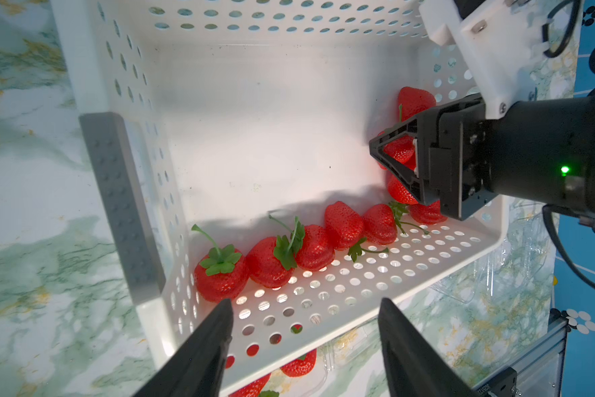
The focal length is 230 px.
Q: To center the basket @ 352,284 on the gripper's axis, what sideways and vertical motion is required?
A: 4.3 centimetres to the right / 6.7 centimetres down.
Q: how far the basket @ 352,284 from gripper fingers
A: 10.6 centimetres.
